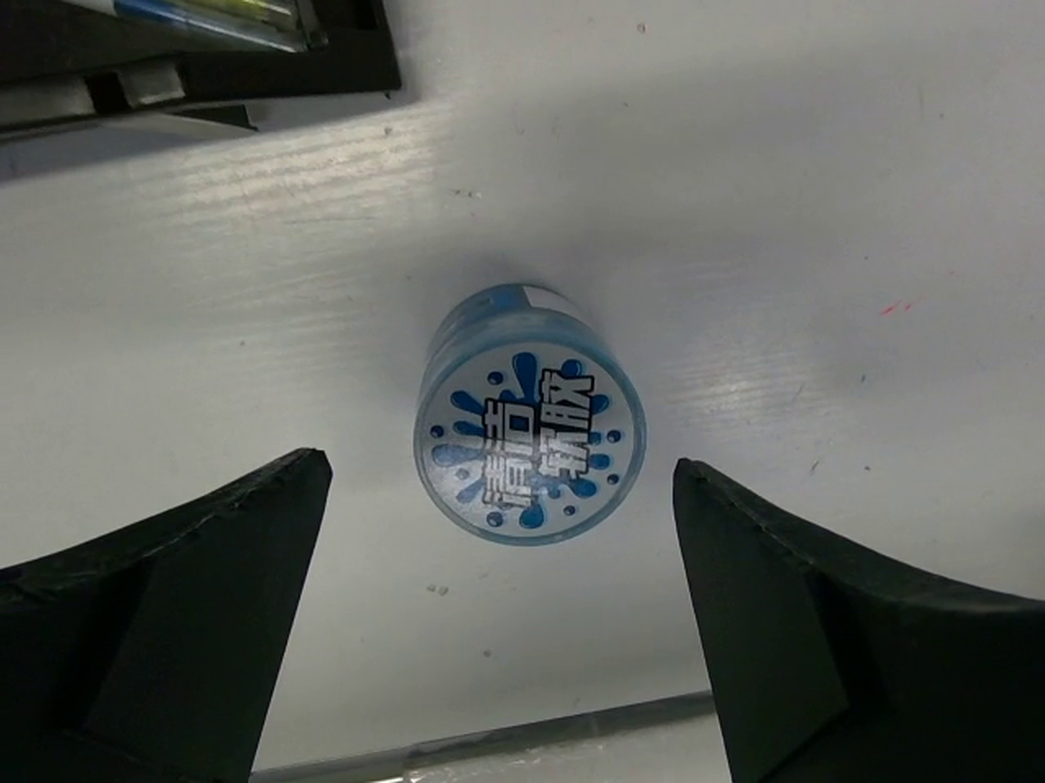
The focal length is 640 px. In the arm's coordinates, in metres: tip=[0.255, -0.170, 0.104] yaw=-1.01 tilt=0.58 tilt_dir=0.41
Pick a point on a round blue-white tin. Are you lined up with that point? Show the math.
Round blue-white tin: pixel (531, 423)
Where the gripper would land: (491, 433)
Error right in the image ≈ 0.011 m
Error up in the image ≈ 0.003 m
Image right, in the arm's axes = (cos(yaw), sin(yaw)) = (cos(-1.01), sin(-1.01)) = (0.532, -0.847)
Image up, in the arm's axes = (-sin(yaw), cos(yaw)) = (0.847, 0.532)
Move = error right × image right + error up × image up = 0.011 × (0.532, -0.847) + 0.003 × (0.847, 0.532) = (0.008, -0.008) m
Goal = tip + move = (0.255, -0.170) + (0.008, -0.008) = (0.263, -0.178) m
Distance to move = √(0.008² + (-0.008)²) = 0.011 m
Lined up (within 0.02 m)? 0.011 < 0.02, so yes
